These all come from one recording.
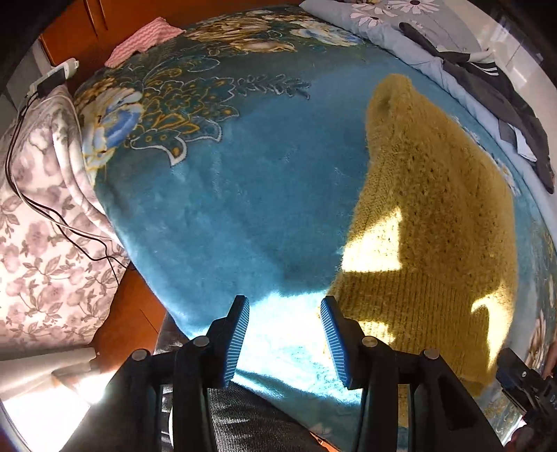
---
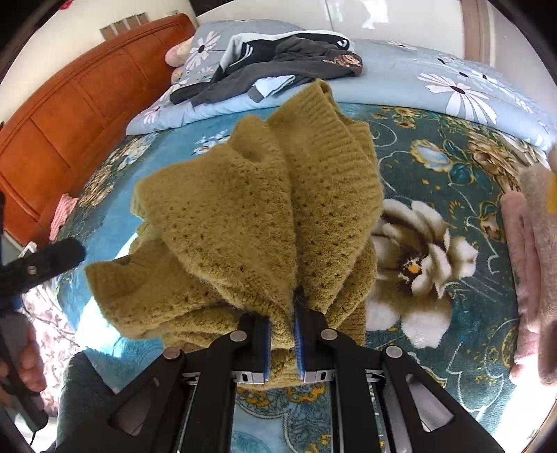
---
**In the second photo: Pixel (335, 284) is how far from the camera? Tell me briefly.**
Close to 11.3cm.

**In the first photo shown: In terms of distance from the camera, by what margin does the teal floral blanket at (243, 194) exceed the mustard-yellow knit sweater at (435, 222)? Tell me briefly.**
The gap is 4.2cm.

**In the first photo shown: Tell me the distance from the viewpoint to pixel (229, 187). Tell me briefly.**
Close to 16.9cm.

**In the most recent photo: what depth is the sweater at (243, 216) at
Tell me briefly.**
11.2cm from the camera.

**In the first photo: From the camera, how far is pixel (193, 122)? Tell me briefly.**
The camera is 18.6cm from pixel (193, 122).

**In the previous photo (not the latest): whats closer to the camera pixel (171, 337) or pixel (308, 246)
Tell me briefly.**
Pixel (308, 246) is closer to the camera.

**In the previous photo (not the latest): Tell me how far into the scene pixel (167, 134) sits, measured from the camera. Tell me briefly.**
Maybe 18.0cm.

